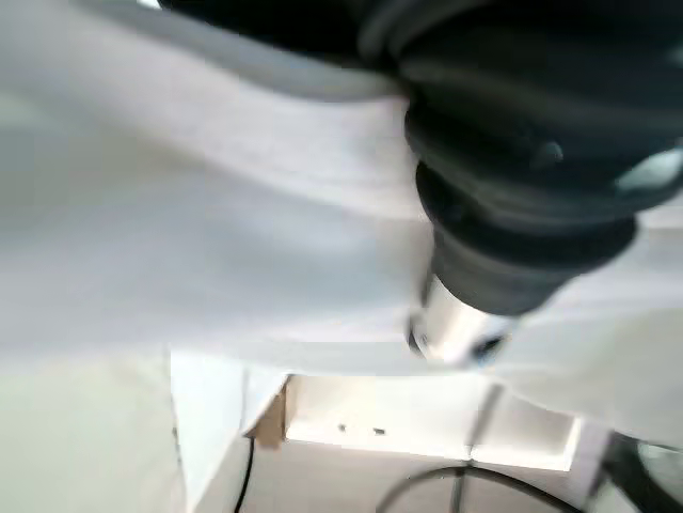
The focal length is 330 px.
Which is at less depth: the point at <406, 108> or the point at <148, 213>?
The point at <406, 108>

From the camera's point of view, how much farther is the point at <151, 146> than the point at <567, 160>?
3.2 centimeters

Depth estimate for the point at <185, 162>, please.
8.2 centimeters

Would you say the point at <232, 128> sits under 10 centimeters away from the camera? (yes/no)
Yes

what depth is the point at <385, 213> at
8.5 centimeters

